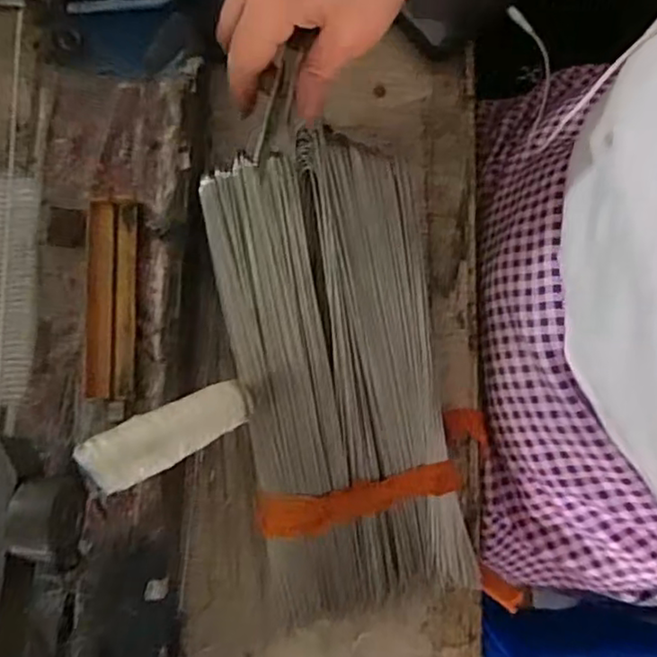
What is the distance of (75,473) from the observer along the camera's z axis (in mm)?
270

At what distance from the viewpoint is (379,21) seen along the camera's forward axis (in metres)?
0.300

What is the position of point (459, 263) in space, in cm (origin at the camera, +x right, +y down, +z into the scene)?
(8.7, -4.3, 42.0)

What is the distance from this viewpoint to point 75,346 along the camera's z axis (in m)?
0.374

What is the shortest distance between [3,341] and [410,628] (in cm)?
29.4

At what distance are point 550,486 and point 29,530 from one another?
11.30 inches

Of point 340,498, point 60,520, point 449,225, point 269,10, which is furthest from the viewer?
point 449,225

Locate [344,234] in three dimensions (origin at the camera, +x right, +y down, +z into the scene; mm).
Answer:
(10, -56, 376)

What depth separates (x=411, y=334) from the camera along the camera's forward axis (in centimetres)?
37.9

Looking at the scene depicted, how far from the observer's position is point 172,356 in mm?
375

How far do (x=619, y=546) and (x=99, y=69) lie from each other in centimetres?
43.5

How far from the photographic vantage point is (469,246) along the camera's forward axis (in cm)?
42.3

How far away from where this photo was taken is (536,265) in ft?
1.201

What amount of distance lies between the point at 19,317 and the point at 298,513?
199mm

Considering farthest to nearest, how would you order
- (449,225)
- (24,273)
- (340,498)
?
1. (449,225)
2. (24,273)
3. (340,498)

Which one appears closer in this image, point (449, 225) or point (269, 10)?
point (269, 10)

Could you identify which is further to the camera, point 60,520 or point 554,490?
point 554,490

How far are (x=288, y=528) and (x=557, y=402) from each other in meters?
0.168

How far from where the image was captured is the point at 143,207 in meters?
0.384

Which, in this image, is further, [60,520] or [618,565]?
[618,565]

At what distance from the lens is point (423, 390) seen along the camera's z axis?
14.69 inches

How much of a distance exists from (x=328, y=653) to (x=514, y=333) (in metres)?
0.222

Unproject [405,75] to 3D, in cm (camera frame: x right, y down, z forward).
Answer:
(5.4, -17.6, 43.9)
